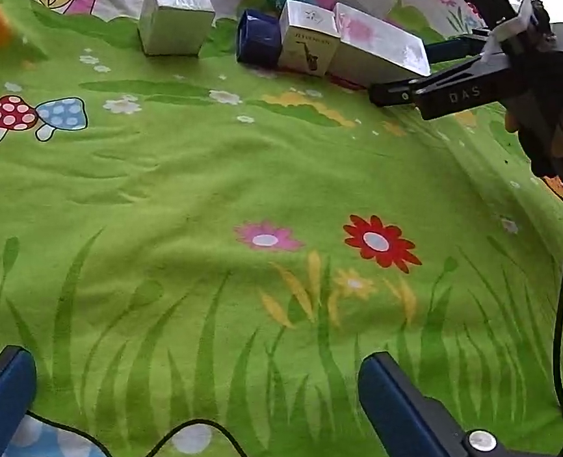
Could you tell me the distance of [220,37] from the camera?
28.7cm

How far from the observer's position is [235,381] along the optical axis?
0.393ft

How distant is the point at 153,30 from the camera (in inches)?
9.07

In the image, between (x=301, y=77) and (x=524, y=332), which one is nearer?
(x=524, y=332)

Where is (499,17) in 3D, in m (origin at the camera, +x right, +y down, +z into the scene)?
(0.147, -0.130, 0.203)

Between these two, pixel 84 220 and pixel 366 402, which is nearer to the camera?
pixel 366 402

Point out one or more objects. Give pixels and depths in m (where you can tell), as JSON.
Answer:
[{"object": "black cable", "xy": [561, 308]}, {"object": "green cartoon cloth", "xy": [138, 204], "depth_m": 0.155}, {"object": "large box", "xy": [382, 51], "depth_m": 0.296}]

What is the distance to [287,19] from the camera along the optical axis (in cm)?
26.6

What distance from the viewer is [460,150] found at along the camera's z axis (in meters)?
0.30

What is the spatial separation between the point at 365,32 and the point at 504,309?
0.768 ft

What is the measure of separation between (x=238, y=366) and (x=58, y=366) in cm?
5.7

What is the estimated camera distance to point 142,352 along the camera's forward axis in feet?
0.38

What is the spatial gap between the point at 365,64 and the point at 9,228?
0.901 ft

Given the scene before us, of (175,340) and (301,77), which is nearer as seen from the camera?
(175,340)

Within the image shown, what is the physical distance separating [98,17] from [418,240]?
0.26m

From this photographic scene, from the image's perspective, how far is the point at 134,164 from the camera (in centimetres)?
17.0

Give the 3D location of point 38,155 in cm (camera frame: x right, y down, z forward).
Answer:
(-10.9, -3.4, 15.6)

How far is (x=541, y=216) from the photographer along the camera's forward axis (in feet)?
0.93
